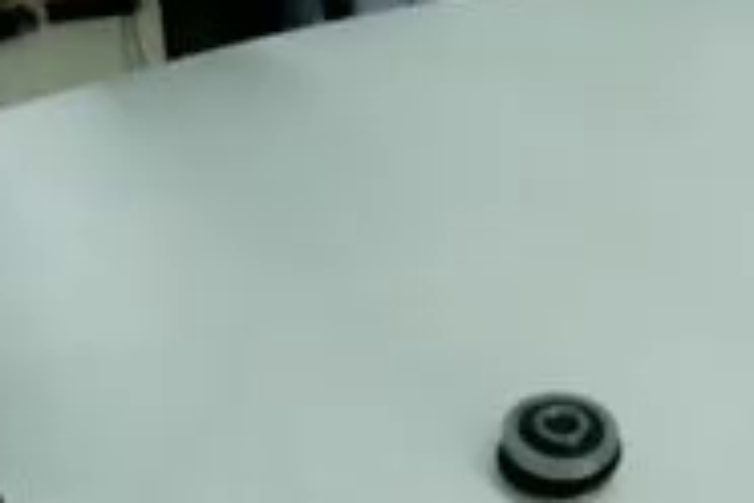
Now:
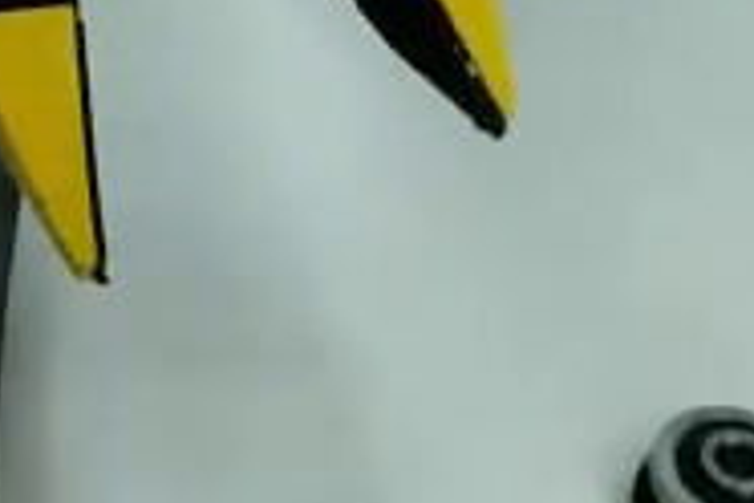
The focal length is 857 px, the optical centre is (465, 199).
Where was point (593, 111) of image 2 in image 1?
[373, 207]
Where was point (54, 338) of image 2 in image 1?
[41, 483]
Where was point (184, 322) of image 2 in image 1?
[135, 444]
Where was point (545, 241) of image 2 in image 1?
[371, 317]
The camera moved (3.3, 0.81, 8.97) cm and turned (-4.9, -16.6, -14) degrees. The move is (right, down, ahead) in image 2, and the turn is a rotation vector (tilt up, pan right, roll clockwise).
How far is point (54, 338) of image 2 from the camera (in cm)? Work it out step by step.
Same point in image 1: (41, 483)
Lens distortion: too large to triangulate
Depth ≈ 23.2 cm
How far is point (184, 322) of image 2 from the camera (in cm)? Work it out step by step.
Same point in image 1: (135, 444)
Lens distortion: too large to triangulate
Depth ≈ 24.3 cm
